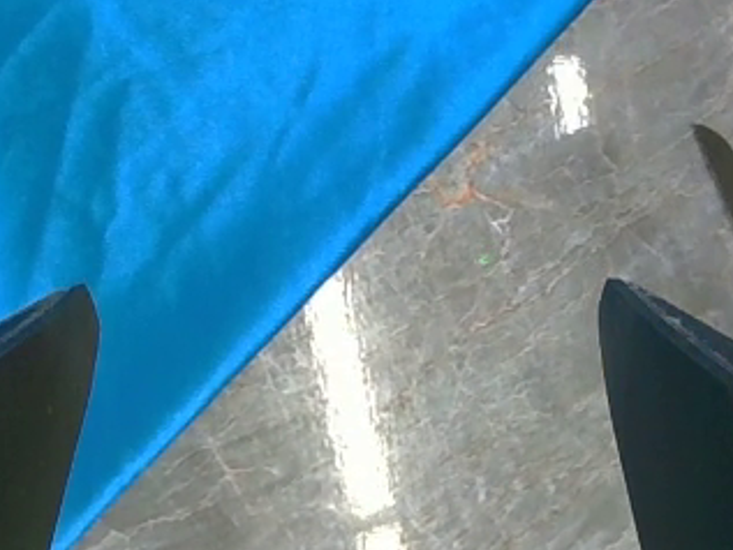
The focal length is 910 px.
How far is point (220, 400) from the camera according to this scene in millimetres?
329

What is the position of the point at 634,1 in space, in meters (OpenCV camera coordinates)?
(0.110, -0.113, 0.366)

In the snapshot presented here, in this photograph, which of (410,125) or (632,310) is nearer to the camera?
(632,310)

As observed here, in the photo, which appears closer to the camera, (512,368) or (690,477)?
(690,477)

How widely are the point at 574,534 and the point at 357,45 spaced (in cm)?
22.4

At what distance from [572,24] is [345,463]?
0.635 ft

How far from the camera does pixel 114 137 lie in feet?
0.983

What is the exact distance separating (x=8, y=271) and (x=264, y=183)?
90mm

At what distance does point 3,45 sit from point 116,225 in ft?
0.225

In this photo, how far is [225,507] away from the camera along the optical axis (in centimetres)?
33.6

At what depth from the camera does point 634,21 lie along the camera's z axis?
367 mm

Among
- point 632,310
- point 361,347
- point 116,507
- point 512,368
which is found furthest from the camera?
point 512,368

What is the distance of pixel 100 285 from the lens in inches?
12.02

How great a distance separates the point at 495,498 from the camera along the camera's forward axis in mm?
377

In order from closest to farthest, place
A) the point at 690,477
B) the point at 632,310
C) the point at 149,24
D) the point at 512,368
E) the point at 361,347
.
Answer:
the point at 690,477, the point at 632,310, the point at 149,24, the point at 361,347, the point at 512,368

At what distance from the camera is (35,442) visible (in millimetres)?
122

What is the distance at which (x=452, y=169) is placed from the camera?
348mm

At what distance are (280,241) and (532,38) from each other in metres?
0.127

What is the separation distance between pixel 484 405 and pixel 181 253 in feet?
0.451

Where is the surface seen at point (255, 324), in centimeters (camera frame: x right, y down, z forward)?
(-3.9, 1.7, 32.2)

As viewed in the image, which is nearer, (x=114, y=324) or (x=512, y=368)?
(x=114, y=324)

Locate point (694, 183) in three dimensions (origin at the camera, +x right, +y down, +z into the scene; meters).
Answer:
(0.142, -0.040, 0.390)

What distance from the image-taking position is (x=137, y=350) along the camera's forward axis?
31.1 cm
